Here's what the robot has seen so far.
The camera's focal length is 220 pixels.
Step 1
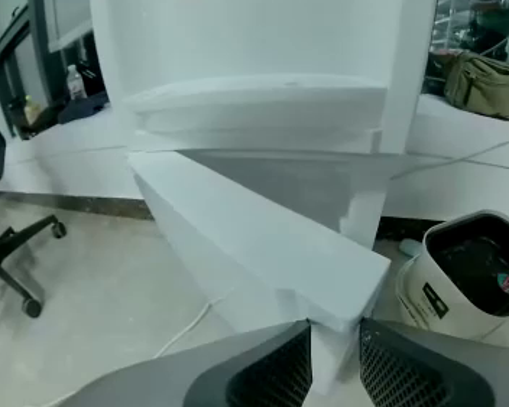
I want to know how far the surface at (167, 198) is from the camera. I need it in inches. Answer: 6.6
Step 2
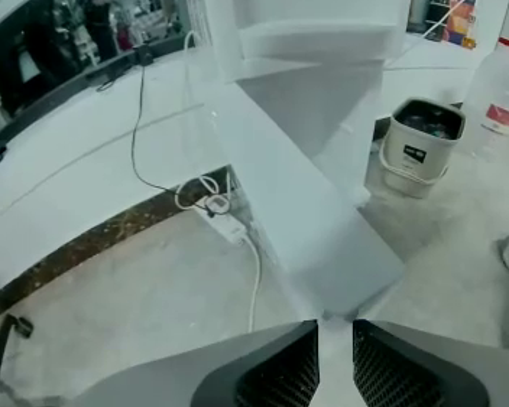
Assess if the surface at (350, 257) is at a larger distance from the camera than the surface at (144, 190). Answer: No
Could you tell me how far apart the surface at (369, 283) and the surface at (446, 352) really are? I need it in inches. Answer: 1.9
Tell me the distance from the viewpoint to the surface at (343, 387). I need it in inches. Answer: 12.2
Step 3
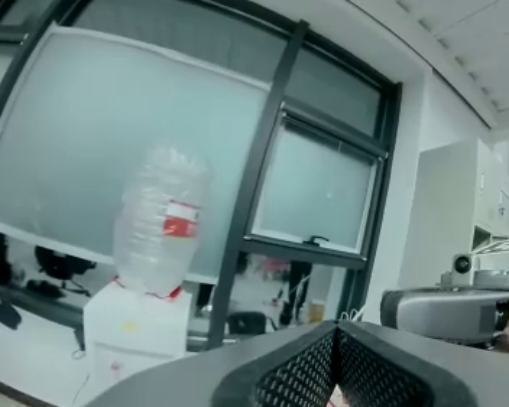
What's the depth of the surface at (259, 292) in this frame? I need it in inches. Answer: 55.6
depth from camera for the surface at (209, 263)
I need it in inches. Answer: 48.8
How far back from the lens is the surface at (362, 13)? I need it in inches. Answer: 42.6
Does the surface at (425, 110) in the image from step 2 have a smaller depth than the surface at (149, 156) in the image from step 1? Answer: No
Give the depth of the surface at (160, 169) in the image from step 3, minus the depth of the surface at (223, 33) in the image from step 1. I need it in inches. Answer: 18.5
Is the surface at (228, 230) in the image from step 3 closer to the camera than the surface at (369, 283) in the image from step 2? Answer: No
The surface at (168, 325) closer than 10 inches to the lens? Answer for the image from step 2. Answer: No
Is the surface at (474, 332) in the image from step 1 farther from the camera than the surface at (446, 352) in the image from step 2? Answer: Yes
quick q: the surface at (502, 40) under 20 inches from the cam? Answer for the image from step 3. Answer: No
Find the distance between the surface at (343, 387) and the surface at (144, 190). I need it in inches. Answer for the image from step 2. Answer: 26.3
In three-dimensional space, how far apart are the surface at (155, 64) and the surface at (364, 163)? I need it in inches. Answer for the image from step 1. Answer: 9.5
